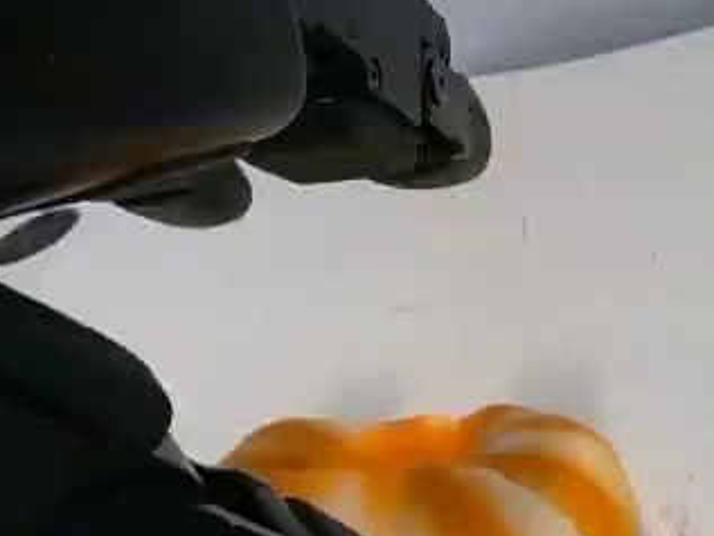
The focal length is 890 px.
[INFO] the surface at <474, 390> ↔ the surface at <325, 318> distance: 7.6 cm
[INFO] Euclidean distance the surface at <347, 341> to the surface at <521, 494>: 14.0 cm
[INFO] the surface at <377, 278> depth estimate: 33.5 cm
